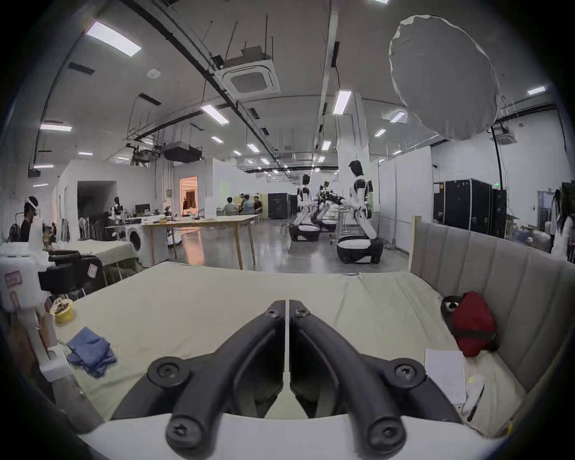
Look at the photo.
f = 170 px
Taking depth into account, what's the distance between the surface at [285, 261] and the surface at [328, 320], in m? roughly 2.14 m
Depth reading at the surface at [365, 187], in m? roughly 2.16 m
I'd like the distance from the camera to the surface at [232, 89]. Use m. roughly 2.47 m
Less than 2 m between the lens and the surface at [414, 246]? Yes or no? yes
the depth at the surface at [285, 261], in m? roughly 2.73 m
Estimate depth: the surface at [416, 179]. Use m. roughly 2.15 m
